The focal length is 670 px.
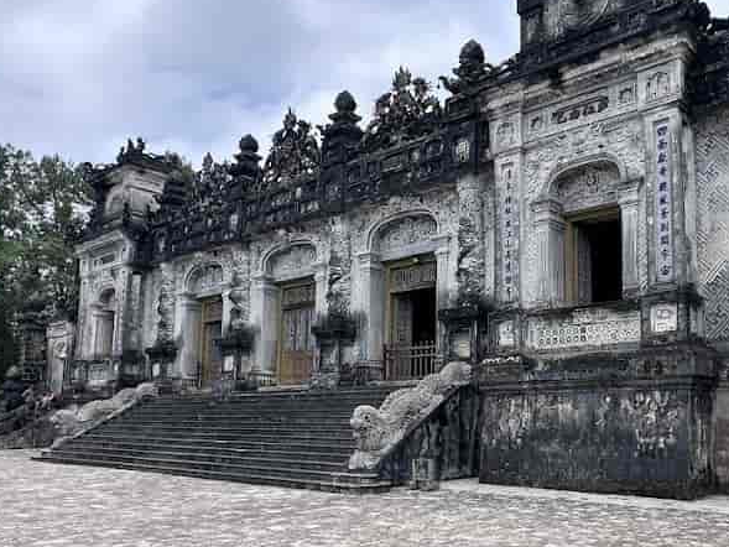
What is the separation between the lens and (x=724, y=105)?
10.5 meters

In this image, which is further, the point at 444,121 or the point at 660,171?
the point at 444,121

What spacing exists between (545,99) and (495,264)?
3.30 meters

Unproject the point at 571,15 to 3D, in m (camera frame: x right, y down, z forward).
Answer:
(4.20, -5.03, 13.03)

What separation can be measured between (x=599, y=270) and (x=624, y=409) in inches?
232

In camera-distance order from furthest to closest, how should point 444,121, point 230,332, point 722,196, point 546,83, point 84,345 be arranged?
1. point 84,345
2. point 230,332
3. point 444,121
4. point 546,83
5. point 722,196

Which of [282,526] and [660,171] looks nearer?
[282,526]

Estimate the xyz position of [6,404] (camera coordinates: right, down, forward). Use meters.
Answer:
(-11.07, 4.44, 24.51)

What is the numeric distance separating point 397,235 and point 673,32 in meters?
7.80

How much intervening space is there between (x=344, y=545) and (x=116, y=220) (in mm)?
20451

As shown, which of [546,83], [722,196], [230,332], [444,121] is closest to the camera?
[722,196]

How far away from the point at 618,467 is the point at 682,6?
25.5 ft

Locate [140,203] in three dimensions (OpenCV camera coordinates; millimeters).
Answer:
(-7231, -2250, 25857)

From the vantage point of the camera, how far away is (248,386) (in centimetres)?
1880

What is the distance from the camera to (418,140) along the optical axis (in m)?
16.0

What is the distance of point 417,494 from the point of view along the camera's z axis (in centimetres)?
1016

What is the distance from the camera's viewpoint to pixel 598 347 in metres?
10.9

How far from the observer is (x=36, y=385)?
91.3 ft

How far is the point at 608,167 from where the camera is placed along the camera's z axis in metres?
12.1

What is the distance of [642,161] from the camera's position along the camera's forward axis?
11.1 m

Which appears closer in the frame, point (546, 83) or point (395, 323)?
point (546, 83)

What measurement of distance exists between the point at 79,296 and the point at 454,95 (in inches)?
673

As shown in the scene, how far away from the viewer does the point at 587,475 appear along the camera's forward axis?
33.3 feet
